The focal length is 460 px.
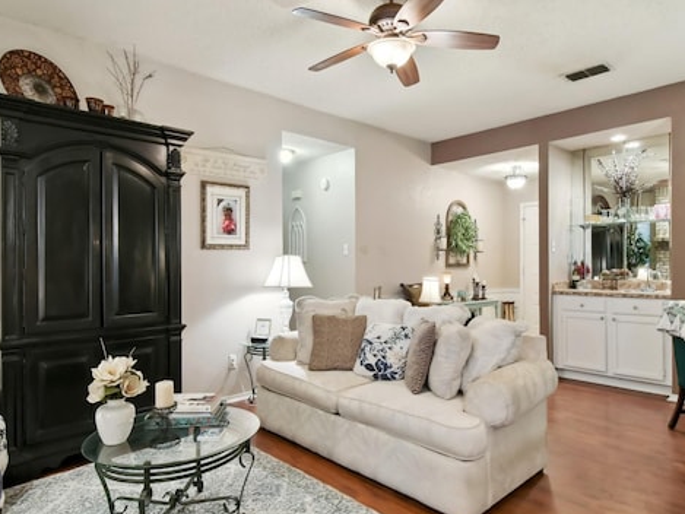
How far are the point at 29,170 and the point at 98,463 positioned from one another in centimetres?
178

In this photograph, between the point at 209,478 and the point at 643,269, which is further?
the point at 643,269

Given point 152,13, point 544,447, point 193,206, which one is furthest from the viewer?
point 193,206

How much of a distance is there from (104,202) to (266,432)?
194 centimetres

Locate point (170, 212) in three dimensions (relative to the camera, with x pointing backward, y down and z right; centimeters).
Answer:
(-332, -31, -120)

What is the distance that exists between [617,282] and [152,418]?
4651mm

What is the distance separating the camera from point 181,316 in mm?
3633

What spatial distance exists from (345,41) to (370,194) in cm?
219

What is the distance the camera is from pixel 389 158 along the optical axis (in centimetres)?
560

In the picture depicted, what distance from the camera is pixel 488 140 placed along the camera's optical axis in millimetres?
5481

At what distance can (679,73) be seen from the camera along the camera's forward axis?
12.2 feet

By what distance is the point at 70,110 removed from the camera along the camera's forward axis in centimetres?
290

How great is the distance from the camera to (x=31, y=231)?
2798 mm

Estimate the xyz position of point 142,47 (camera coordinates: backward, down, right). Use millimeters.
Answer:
(-3589, -1568, -1488)

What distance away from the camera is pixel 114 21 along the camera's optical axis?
10.5 ft

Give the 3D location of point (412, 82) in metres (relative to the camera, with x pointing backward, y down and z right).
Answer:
(-3.08, -1.17, 0.48)

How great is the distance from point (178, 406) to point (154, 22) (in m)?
2.51

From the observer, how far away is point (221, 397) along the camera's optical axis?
13.5 ft

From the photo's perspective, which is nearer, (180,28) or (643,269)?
(180,28)

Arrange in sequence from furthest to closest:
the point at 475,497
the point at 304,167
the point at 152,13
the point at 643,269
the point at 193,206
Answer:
the point at 304,167 > the point at 643,269 > the point at 193,206 > the point at 152,13 > the point at 475,497

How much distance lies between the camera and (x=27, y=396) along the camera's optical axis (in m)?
2.73

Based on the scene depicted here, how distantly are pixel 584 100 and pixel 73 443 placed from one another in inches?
200

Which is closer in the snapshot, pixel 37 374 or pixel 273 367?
pixel 37 374
